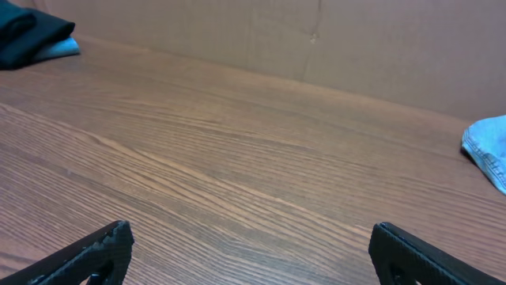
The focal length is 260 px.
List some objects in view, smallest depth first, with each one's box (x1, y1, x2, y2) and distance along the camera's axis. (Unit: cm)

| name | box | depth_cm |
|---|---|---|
| light blue denim cloth | [462, 116, 506, 195] | 40.9 |
| black folded cloth | [0, 9, 75, 70] | 54.3 |
| light blue denim cloth | [32, 37, 80, 62] | 62.7 |

